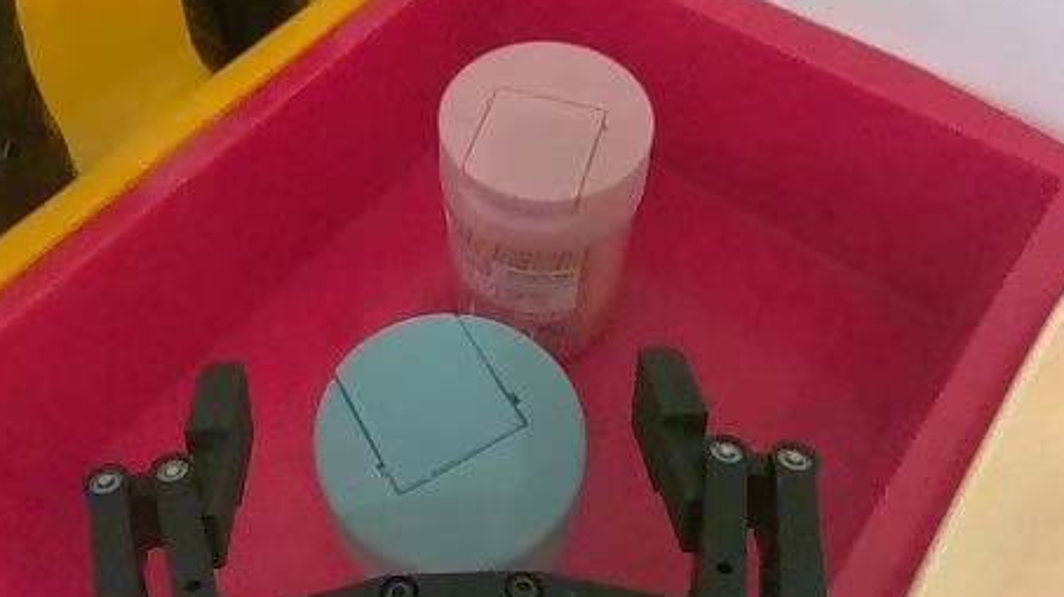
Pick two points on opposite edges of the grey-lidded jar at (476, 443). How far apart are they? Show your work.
True size ≈ 4.8 cm
Edges: (315, 443), (583, 443)
Size in pixels = 583 − 315 = 268 px
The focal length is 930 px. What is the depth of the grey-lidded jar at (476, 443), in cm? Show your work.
Distance from the camera = focal length × true size ÷ size in pixels = 930 × 4.8 ÷ 268 = 16.7 cm
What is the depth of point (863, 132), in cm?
23.8
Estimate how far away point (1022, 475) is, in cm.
22.9
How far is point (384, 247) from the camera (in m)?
0.282
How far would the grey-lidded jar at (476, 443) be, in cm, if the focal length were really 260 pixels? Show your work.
Distance from the camera = focal length × true size ÷ size in pixels = 260 × 4.8 ÷ 268 = 4.7 cm
